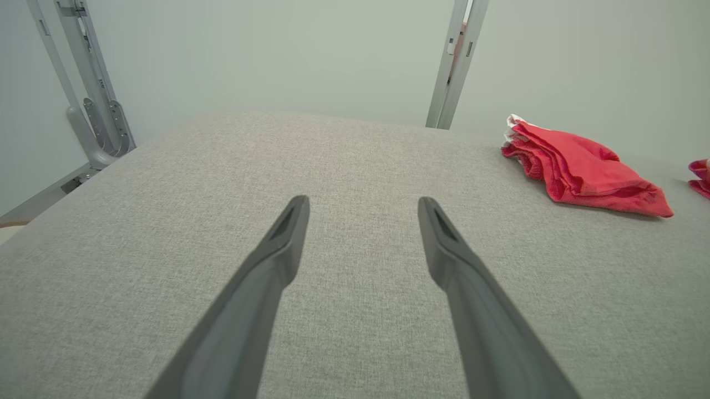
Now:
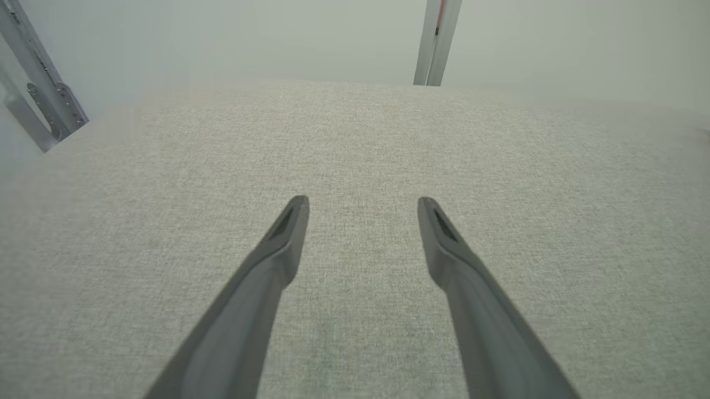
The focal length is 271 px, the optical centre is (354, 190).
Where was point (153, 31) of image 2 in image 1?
[205, 66]
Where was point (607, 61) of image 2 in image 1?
[601, 117]
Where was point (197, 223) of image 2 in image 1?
[261, 216]
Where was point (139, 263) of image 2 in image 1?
[219, 239]
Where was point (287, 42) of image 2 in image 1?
[318, 83]
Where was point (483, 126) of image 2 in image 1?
[483, 163]
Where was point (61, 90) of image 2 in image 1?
[113, 106]
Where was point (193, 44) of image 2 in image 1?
[237, 79]
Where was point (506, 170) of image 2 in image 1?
[499, 197]
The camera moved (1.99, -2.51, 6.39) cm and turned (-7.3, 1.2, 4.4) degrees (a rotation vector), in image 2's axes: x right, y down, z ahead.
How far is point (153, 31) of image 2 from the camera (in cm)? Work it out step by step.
In image 1: (205, 66)
Lens distortion: too large to triangulate
Estimated depth ≈ 64.5 cm
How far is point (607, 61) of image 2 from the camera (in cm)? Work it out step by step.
In image 1: (601, 117)
Lens distortion: too large to triangulate
Estimated depth ≈ 69.3 cm
